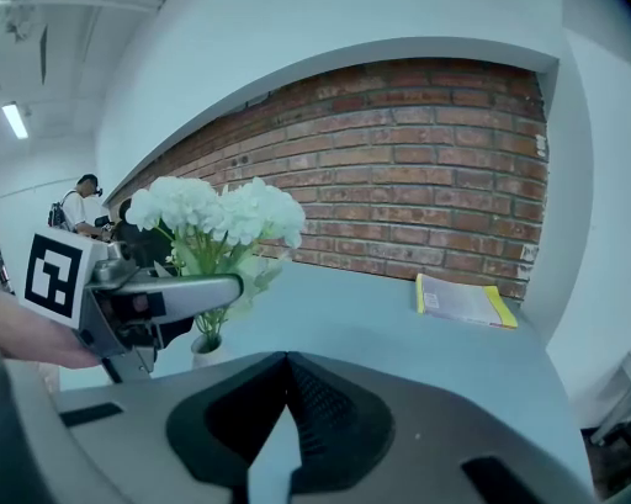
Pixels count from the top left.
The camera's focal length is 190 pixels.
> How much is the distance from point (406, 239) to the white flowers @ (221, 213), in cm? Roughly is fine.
My estimate is 56 cm.
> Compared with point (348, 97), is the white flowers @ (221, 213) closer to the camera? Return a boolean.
True
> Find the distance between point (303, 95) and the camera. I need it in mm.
556 mm from the camera.
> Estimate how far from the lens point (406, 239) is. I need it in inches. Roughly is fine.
Depth: 22 in.
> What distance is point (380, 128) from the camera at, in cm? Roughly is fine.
50 cm from the camera.
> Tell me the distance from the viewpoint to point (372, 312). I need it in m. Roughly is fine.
Around 0.43 m.
